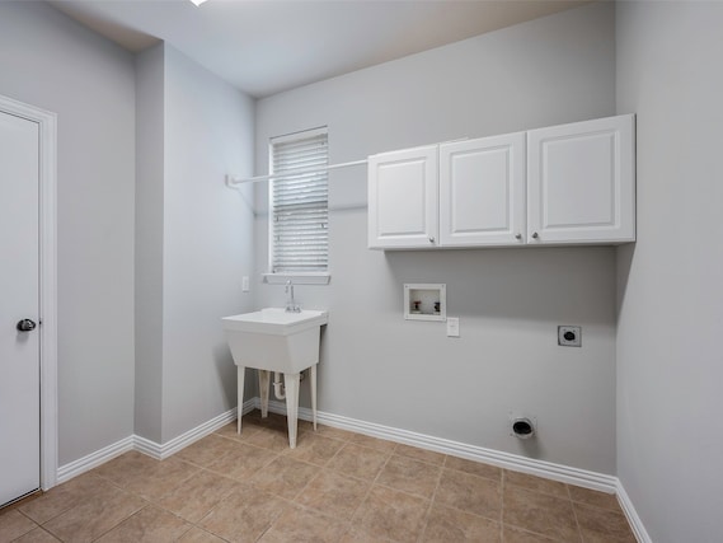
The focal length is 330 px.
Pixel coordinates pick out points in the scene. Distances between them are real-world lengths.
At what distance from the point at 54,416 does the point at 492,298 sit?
273 centimetres

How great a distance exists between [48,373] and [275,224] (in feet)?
6.11

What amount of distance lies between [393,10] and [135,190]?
206 centimetres

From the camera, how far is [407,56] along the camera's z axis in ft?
7.98

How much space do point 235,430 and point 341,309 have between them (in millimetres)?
1265

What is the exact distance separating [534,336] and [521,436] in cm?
61

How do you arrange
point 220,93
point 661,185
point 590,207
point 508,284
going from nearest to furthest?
point 661,185
point 590,207
point 508,284
point 220,93

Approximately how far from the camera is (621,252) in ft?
6.11

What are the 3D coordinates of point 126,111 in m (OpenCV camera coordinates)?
(-1.64, -1.12, 2.23)

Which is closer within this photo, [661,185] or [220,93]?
[661,185]

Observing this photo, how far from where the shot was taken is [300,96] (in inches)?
111

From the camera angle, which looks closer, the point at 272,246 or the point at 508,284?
the point at 508,284

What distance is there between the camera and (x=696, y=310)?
1.18 m

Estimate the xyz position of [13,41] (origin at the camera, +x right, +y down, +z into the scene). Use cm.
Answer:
(-188, -124, 169)

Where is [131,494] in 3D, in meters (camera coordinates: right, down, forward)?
(-1.29, 1.24, 1.80)

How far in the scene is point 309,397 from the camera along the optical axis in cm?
276

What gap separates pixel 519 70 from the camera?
2151mm

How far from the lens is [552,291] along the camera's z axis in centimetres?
206

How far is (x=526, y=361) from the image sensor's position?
2.12 metres

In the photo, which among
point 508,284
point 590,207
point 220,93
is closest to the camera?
point 590,207

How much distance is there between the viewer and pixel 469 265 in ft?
7.41

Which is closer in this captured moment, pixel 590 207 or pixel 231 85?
pixel 590 207

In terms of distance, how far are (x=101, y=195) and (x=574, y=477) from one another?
11.1 feet
